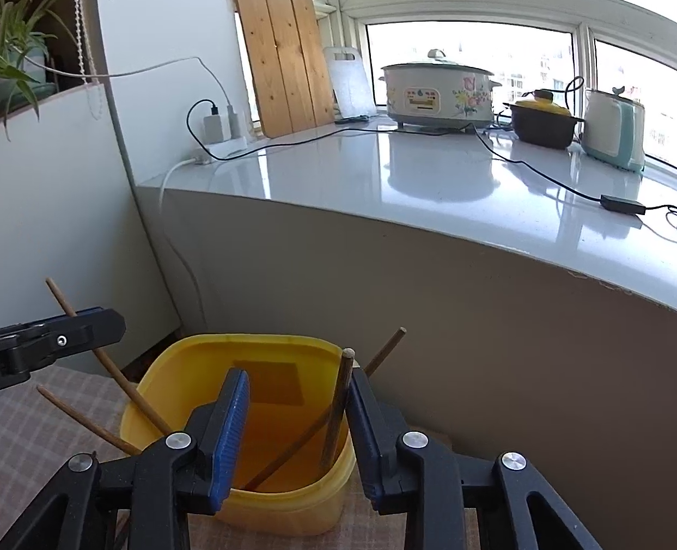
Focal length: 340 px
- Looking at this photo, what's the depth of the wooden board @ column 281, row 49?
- The camera is 25.4 in from the wooden board @ column 281, row 49.
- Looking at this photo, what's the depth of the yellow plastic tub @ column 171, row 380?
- The camera is 8.3 in from the yellow plastic tub @ column 171, row 380.
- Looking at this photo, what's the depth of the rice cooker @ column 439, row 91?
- The camera is 23.0 in from the rice cooker @ column 439, row 91.
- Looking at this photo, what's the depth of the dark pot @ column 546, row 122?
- The camera is 21.8 in from the dark pot @ column 546, row 122.
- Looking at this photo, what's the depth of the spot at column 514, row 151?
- The camera is 20.1 in from the spot at column 514, row 151.
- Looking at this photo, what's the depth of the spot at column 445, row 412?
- The camera is 12.3 in from the spot at column 445, row 412.
